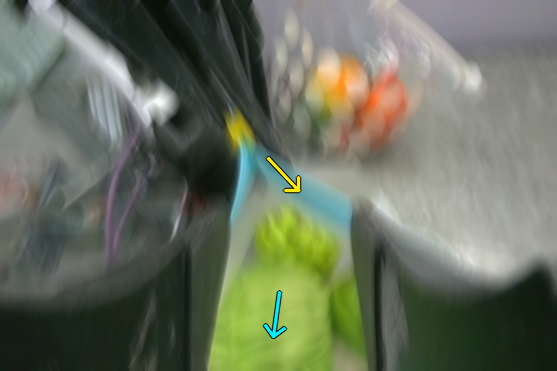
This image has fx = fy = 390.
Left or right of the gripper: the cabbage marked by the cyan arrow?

left

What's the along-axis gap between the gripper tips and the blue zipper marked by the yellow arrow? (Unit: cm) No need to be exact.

2 centimetres

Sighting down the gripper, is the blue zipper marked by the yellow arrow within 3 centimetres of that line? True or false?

true

